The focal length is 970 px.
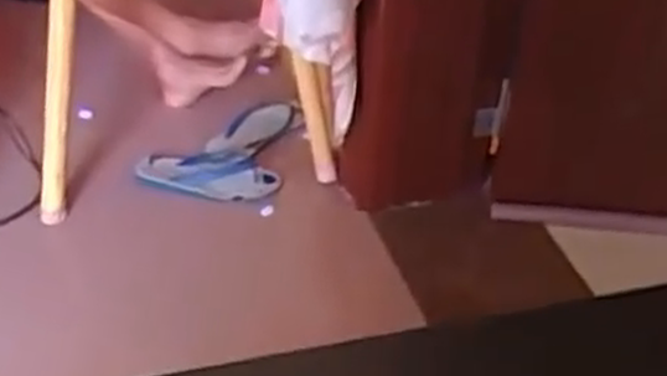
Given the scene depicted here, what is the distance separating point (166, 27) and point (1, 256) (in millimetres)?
505

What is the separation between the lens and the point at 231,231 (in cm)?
167.5

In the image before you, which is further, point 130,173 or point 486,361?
point 130,173

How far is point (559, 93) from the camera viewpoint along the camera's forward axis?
1635 mm

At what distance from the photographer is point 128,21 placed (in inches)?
70.07

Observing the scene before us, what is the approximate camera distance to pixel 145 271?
5.293 ft

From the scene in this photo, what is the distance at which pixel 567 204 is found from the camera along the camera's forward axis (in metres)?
1.735

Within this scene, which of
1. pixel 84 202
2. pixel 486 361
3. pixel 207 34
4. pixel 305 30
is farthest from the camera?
pixel 207 34

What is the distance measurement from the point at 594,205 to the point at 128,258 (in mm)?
809

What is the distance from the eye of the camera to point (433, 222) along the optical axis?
5.470 ft

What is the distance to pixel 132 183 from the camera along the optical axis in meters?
1.651

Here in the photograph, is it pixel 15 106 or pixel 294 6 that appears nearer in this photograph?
pixel 294 6

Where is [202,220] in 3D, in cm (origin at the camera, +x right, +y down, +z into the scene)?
(-22.3, 5.5, 167.1)

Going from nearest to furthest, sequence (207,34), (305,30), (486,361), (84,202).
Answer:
(486,361) → (305,30) → (84,202) → (207,34)

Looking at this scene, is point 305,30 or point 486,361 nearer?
point 486,361

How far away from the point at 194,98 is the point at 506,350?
1501 mm

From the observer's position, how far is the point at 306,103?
1732 mm

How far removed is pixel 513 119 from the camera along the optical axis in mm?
1700

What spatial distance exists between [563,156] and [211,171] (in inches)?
24.43

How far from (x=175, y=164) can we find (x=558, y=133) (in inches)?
26.67

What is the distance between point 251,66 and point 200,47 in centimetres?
10.1

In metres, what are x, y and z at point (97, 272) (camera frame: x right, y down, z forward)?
(-0.380, 0.136, 1.589)

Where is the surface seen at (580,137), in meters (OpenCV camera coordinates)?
(0.434, -0.089, 1.671)
